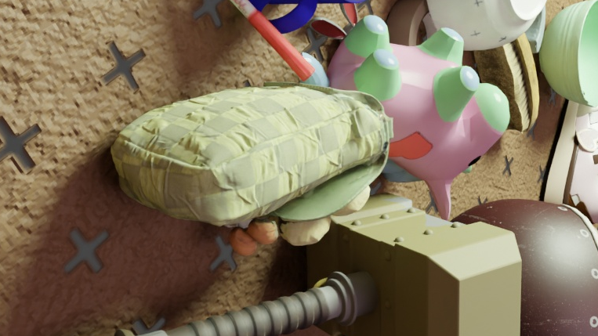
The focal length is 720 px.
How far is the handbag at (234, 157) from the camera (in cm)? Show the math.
Endpoints: (115, 170), (393, 127)
True span: about 19.4 cm
Apparent span = sqrt((393 - 115)^2 + (170 - 127)^2) = 281 px
Depth = focal length * true span / apparent span = 720 * 19.4 / 281 = 49.7 cm
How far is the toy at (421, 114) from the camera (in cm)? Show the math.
Endpoints: (339, 43), (487, 151)
True span: about 16.2 cm
Apparent span = sqrt((487 - 339)^2 + (151 - 43)^2) = 183 px
Depth = focal length * true span / apparent span = 720 * 16.2 / 183 = 63.7 cm
